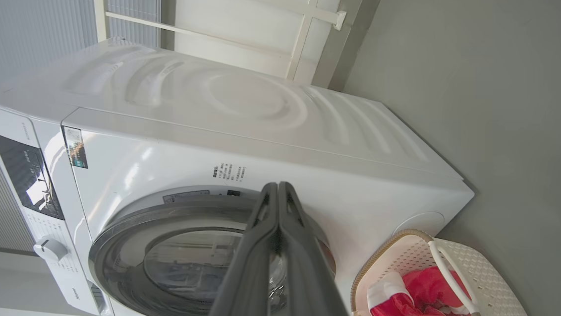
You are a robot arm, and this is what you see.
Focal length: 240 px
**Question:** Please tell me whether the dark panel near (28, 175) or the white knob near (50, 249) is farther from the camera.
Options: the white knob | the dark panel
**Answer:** the white knob

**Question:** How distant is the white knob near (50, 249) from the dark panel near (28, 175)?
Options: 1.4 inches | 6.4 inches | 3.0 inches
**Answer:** 6.4 inches

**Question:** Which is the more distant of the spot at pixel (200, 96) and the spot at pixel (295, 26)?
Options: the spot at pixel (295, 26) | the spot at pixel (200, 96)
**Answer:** the spot at pixel (295, 26)

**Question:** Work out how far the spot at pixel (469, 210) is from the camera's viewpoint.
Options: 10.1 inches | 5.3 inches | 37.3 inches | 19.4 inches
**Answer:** 19.4 inches

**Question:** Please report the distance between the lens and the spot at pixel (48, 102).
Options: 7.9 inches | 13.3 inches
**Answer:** 13.3 inches

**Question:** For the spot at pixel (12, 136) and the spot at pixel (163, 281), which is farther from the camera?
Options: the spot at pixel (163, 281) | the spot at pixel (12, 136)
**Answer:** the spot at pixel (163, 281)

